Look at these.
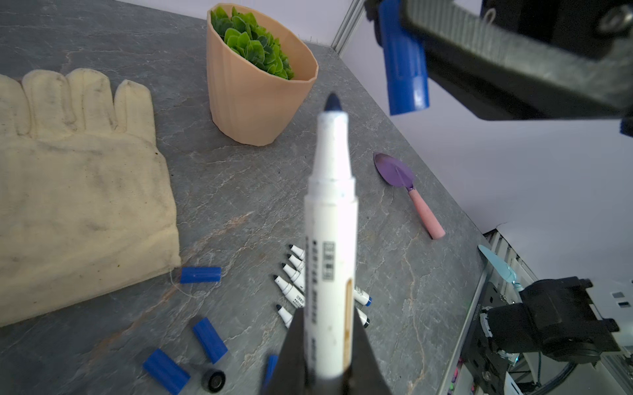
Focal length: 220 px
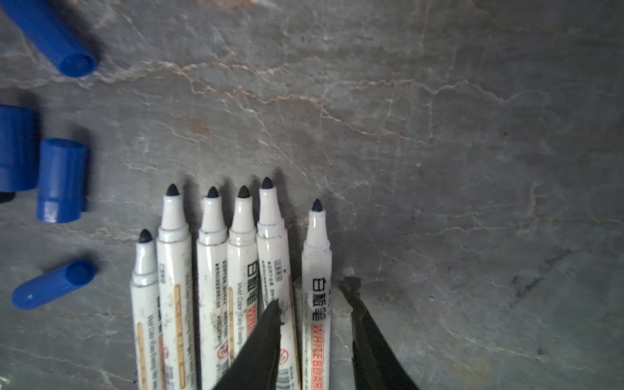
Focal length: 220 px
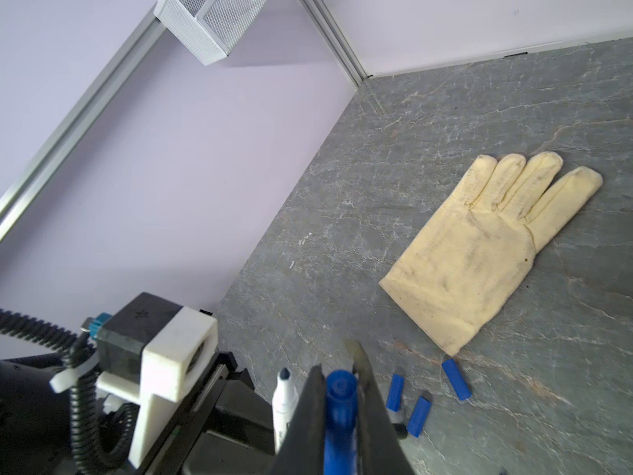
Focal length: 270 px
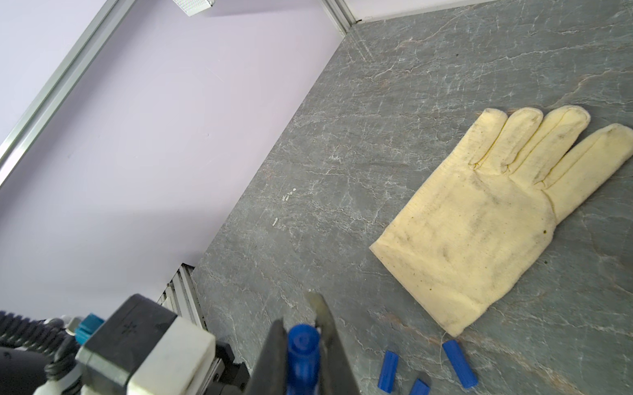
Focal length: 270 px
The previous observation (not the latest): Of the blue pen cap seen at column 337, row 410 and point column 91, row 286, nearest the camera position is the blue pen cap seen at column 337, row 410.
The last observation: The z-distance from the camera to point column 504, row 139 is 318 mm.
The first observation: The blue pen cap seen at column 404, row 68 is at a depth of 73 mm.
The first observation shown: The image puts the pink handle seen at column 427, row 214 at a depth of 432 mm.
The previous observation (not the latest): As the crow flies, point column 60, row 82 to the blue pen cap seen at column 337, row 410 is 637 mm.
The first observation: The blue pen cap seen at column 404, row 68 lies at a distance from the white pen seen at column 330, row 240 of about 58 mm.
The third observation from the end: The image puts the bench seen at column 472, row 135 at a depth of 89 mm.
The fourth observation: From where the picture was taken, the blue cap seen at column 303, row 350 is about 80 mm away.
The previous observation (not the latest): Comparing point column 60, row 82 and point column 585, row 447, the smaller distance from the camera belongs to point column 585, row 447.
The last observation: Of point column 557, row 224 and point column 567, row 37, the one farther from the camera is point column 567, row 37.
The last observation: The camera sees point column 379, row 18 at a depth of 609 mm.
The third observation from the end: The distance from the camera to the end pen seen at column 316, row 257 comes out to 94 mm.
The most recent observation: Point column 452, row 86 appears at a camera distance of 408 mm.
